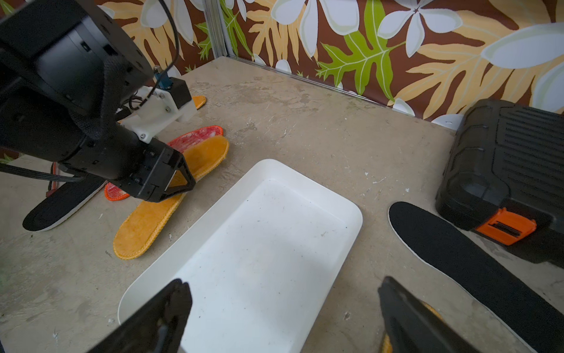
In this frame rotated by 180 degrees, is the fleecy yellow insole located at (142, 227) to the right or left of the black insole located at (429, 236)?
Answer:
right
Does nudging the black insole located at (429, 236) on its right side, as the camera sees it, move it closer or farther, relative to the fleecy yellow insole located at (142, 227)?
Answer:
closer
